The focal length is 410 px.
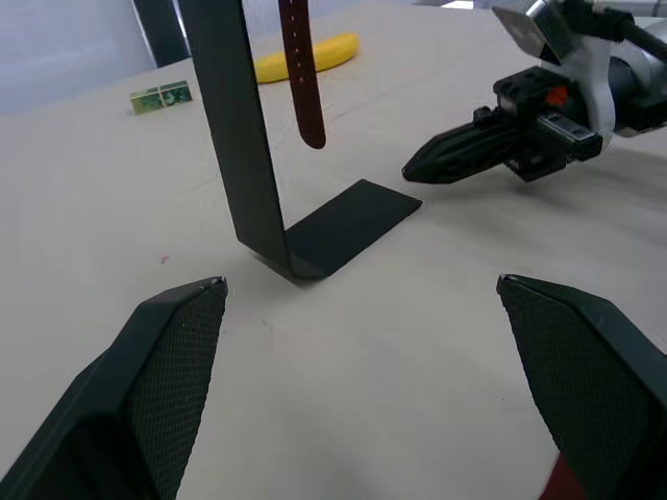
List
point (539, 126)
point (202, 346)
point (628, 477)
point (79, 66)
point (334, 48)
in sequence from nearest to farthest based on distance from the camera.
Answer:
1. point (628, 477)
2. point (202, 346)
3. point (539, 126)
4. point (334, 48)
5. point (79, 66)

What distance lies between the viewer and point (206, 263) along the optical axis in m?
0.28

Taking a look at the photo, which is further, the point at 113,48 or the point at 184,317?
the point at 113,48

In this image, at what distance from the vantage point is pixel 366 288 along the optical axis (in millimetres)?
240

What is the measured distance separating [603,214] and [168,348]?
278 millimetres

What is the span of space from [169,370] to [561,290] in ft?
0.25

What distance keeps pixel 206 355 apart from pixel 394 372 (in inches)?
4.87

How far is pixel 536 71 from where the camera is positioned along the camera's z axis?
0.26 m

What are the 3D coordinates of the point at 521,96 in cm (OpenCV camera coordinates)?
(11.1, -9.1, 24.1)

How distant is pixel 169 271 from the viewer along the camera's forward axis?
0.28 m

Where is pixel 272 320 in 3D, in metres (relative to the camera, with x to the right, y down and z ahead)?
(-0.034, 0.039, 0.228)

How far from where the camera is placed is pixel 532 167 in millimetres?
272

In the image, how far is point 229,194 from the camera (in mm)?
253

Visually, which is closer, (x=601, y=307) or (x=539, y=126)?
(x=601, y=307)

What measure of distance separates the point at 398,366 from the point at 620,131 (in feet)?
0.73

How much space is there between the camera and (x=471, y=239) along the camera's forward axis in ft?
0.85

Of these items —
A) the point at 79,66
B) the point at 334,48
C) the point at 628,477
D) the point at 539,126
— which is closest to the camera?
the point at 628,477

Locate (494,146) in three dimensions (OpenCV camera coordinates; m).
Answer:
(0.101, -0.065, 0.257)

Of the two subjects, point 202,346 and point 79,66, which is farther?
point 79,66

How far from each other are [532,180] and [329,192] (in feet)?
0.48

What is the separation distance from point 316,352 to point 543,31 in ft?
0.69

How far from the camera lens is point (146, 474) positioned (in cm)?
6.1

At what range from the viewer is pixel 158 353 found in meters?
0.07
